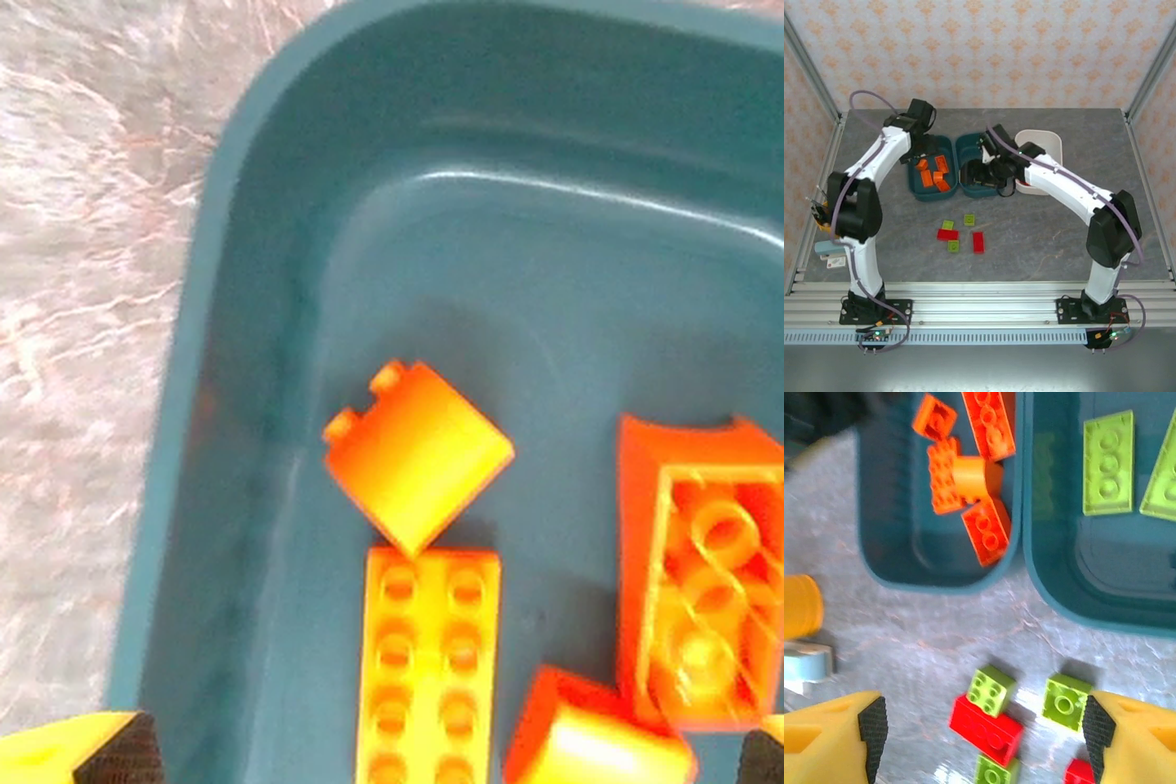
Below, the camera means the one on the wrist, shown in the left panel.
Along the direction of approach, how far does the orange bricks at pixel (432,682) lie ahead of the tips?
82 mm
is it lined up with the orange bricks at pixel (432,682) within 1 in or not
No
